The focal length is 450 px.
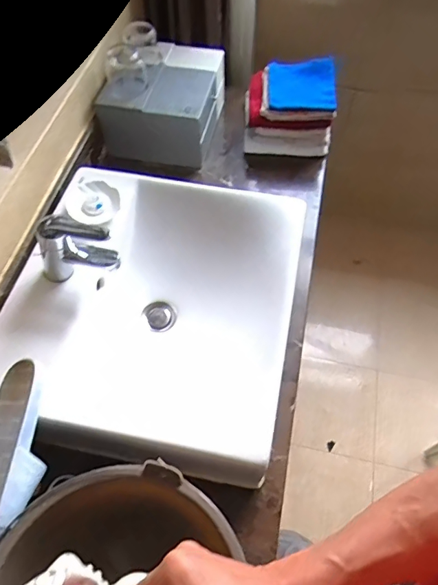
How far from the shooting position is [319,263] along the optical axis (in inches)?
71.87

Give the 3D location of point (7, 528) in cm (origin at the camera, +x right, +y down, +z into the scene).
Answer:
(-23.6, 26.4, 50.3)

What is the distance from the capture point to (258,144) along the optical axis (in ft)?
3.464

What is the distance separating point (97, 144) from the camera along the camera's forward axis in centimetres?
101.9

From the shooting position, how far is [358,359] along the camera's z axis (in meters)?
1.548

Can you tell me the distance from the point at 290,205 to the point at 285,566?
0.555 meters

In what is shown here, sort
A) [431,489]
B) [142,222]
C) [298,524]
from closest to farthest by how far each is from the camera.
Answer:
1. [431,489]
2. [142,222]
3. [298,524]

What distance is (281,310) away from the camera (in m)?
0.760

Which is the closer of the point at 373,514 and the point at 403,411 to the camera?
the point at 373,514

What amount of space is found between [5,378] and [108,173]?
437 millimetres

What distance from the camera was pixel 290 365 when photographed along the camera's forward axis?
2.496 ft

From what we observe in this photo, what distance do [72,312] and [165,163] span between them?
0.517m

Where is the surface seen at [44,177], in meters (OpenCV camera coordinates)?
(-0.329, -0.217, 0.844)

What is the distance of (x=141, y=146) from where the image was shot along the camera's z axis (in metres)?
1.050

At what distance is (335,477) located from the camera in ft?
4.331

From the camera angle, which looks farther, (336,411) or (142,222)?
(336,411)

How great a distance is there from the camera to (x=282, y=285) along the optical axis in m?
0.758

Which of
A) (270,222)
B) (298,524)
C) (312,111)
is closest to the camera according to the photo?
(270,222)

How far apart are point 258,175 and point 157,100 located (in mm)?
277

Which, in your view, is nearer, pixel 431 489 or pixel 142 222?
pixel 431 489

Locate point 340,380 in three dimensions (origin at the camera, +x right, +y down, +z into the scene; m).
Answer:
(0.423, 0.304, 1.560)

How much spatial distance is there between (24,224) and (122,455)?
0.445 meters

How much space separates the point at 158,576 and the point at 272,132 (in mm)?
921
